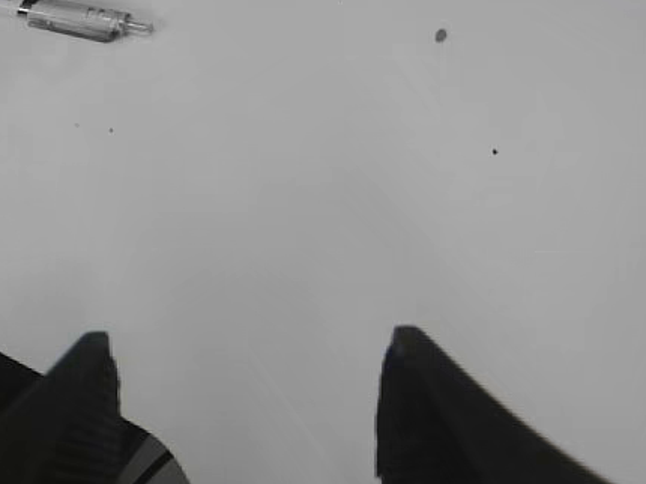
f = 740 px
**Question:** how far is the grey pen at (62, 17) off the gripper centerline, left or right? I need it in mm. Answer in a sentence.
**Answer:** The lateral move that lines the hand up with the grey pen at (62, 17) is 83 mm to the left.

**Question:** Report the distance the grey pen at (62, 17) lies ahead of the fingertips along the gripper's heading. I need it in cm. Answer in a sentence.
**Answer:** Counting only the direction the gripper points, the grey pen at (62, 17) is ahead of the jaw tips by 26.5 cm.

